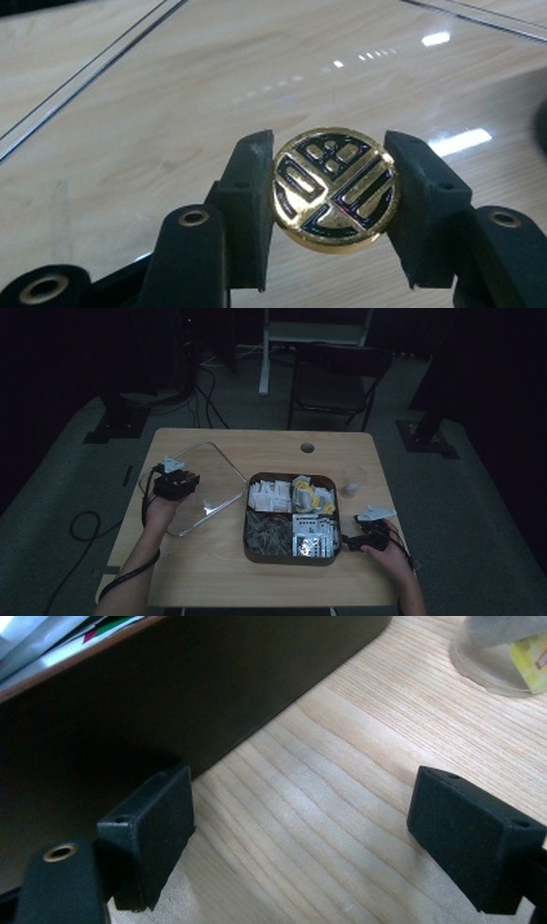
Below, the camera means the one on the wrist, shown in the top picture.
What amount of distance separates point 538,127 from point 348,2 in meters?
0.182

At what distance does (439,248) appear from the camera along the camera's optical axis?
0.248 feet

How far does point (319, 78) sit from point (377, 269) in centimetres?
14.0

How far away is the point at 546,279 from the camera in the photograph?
0.172 ft

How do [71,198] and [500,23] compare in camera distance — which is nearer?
[71,198]

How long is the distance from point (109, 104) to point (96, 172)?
0.183 ft

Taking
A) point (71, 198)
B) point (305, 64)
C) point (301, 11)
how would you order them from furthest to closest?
point (301, 11) > point (305, 64) > point (71, 198)

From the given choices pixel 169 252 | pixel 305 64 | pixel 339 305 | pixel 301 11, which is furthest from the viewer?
pixel 301 11

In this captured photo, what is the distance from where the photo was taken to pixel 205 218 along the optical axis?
0.241ft

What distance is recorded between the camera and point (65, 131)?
240 mm

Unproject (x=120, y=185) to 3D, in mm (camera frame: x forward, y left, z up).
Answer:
(213, 89, -19)

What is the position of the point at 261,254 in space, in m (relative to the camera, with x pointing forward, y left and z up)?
(0.079, 0.002, -0.023)

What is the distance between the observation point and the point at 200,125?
0.236 meters

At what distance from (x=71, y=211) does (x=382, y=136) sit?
7.45 inches

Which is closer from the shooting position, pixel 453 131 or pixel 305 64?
pixel 453 131

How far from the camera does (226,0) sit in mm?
318

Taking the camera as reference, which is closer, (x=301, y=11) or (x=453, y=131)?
(x=453, y=131)

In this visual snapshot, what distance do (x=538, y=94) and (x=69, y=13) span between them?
1.260 feet

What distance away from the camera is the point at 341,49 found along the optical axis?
272 millimetres

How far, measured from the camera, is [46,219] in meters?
0.204

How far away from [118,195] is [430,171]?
0.596 ft

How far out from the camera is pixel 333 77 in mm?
255

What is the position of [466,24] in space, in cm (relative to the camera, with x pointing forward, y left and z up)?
(28.2, -16.2, 10.8)
